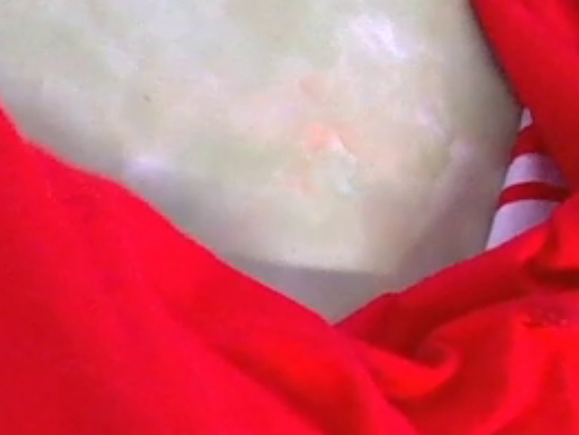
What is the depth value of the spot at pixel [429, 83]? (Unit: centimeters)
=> That's 25.3 cm.
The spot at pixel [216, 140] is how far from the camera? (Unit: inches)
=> Estimated at 8.5 in.
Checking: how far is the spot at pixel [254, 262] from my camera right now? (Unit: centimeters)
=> I'd estimate 21.5 cm.
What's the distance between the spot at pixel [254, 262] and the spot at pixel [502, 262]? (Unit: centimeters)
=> I'd say 6.2 cm.
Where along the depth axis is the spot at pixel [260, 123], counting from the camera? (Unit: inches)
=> Around 8.7 in.
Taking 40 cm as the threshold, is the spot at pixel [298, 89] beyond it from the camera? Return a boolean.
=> false
